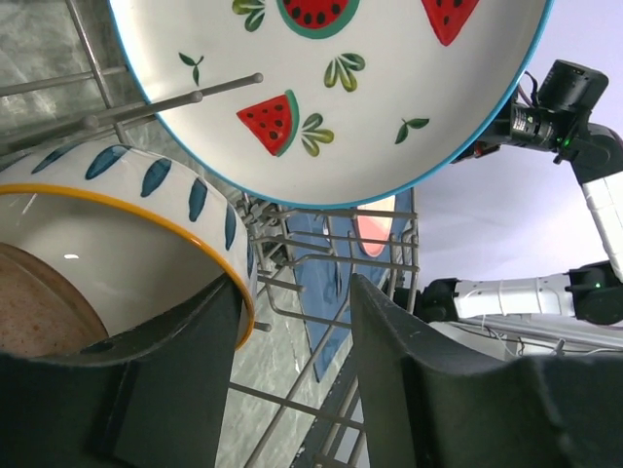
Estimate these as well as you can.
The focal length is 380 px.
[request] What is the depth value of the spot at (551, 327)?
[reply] It's 971 millimeters away.
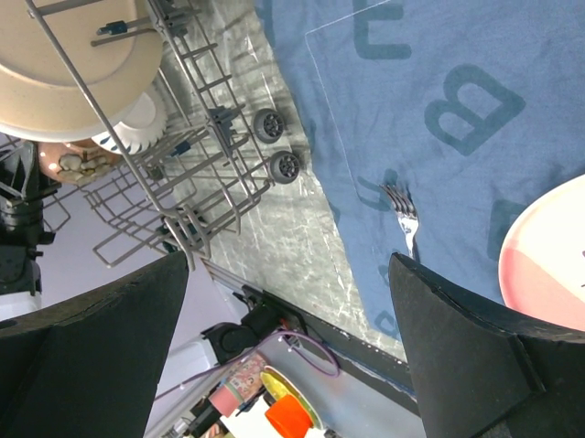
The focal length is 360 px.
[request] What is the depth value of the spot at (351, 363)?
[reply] It's 600 millimeters away.
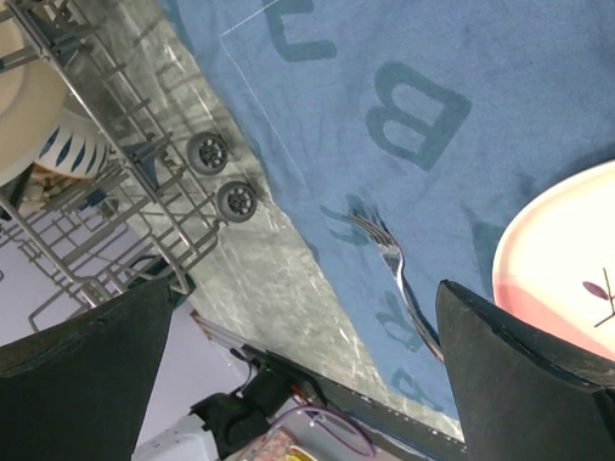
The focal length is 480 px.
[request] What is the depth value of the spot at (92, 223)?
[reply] It's 833 millimeters away.
